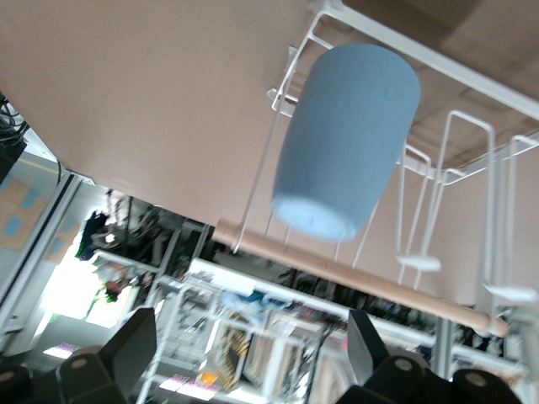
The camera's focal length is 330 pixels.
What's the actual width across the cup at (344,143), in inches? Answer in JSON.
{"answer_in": 2.6}
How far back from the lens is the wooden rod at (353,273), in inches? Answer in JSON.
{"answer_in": 9.5}
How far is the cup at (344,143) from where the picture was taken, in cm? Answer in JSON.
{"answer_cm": 17.4}
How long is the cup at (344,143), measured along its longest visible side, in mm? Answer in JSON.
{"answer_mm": 119}
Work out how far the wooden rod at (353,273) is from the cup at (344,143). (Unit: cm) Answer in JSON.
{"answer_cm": 10.9}
